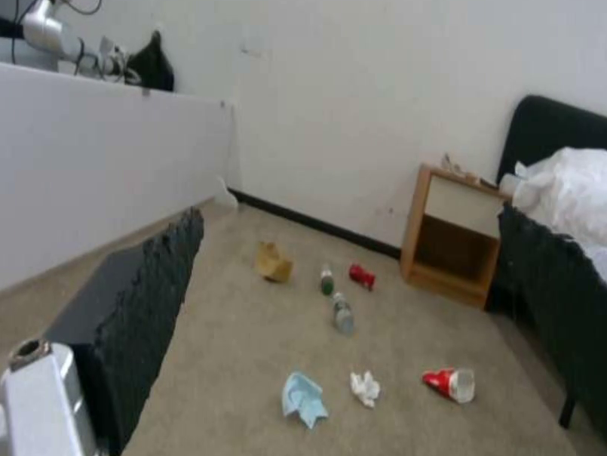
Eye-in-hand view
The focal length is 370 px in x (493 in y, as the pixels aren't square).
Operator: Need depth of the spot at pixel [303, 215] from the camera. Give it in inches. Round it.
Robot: 83 inches.
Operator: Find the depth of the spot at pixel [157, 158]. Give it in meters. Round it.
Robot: Depth: 1.43 meters.
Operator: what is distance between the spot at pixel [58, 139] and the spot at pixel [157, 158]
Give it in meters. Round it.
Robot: 0.47 meters or so.
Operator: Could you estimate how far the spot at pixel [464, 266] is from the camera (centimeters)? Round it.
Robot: Roughly 187 centimeters from the viewpoint.
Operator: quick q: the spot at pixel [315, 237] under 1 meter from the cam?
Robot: no
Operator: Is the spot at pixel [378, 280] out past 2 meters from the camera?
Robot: no
